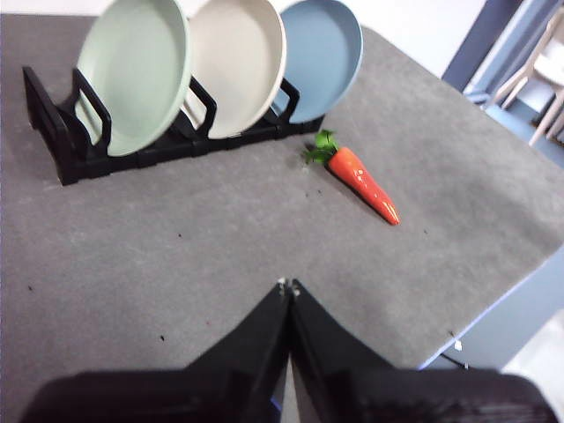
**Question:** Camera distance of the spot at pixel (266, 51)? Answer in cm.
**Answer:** 52.0 cm.

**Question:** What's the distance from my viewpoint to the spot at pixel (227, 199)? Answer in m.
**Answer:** 0.506 m from the camera.

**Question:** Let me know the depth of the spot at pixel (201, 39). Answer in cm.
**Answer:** The depth is 57.8 cm.

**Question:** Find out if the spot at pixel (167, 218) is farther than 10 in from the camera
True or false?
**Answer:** True

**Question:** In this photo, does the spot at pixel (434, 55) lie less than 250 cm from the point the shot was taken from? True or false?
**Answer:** True

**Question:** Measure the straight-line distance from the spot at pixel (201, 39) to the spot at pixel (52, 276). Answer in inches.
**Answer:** My estimate is 15.1 in.

